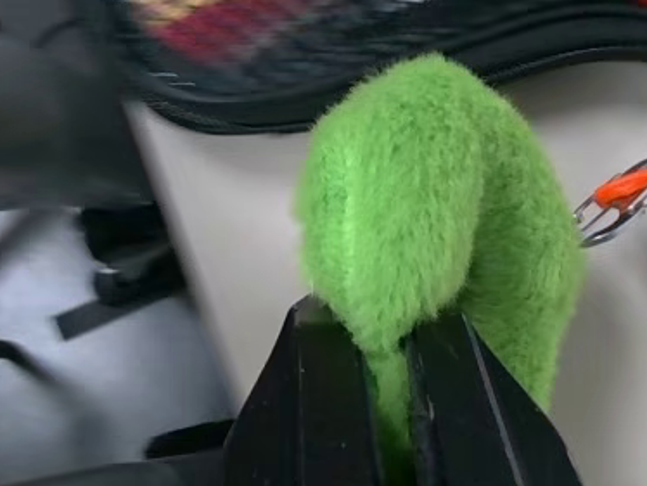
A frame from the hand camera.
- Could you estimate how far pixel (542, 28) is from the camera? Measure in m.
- 0.146 metres
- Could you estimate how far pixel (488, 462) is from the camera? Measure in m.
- 0.064 metres
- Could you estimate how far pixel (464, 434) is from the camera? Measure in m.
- 0.067 metres
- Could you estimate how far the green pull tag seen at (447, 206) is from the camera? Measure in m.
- 0.081 metres
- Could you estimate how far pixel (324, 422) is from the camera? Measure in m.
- 0.066 metres
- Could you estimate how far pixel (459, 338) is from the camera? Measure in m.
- 0.077 metres
